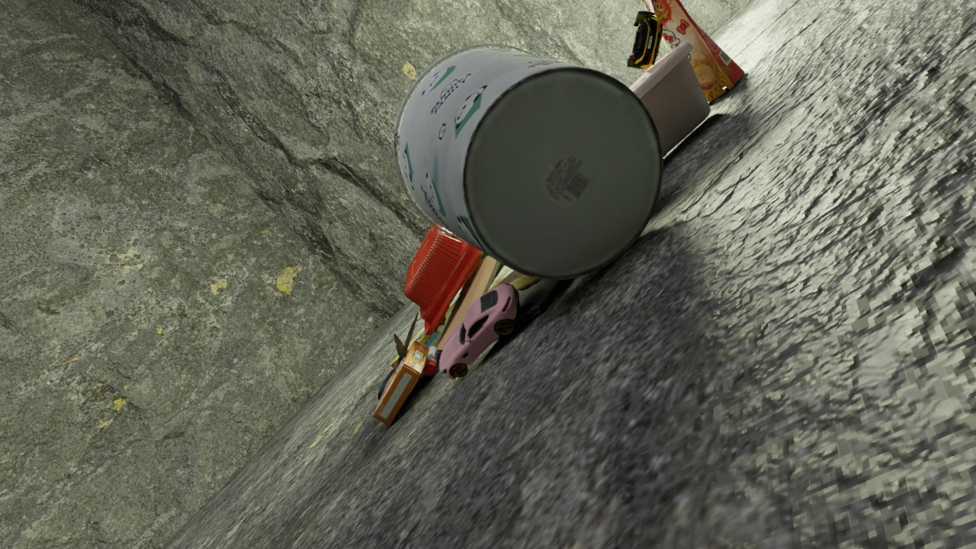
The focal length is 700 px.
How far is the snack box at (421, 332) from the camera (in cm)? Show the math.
Edge pixels: (456, 296), (391, 366)
Physical size ≈ 15.7 cm
Size in pixels = √((456 − 391)² + (366 − 296)²) = 96 px
Distance = focal length × physical size ÷ size in pixels = 700 × 15.7 ÷ 96 = 114.5 cm
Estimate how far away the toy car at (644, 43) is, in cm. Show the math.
Edge pixels: (651, 12), (640, 68)
Physical size ≈ 7.9 cm
Size in pixels = √((651 − 640)² + (68 − 12)²) = 57 px
Distance = focal length × physical size ÷ size in pixels = 700 × 7.9 ÷ 57 = 97.0 cm
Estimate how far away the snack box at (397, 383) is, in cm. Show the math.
Edge pixels: (425, 345), (380, 421)
Physical size ≈ 11.3 cm
Size in pixels = √((425 − 380)² + (421 − 345)²) = 88 px
Distance = focal length × physical size ÷ size in pixels = 700 × 11.3 ÷ 88 = 89.9 cm
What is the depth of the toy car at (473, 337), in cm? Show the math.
Edge pixels: (437, 369), (518, 293)
Physical size ≈ 11.4 cm
Size in pixels = √((518 − 437)² + (369 − 293)²) = 111 px
Distance = focal length × physical size ÷ size in pixels = 700 × 11.4 ÷ 111 = 71.9 cm
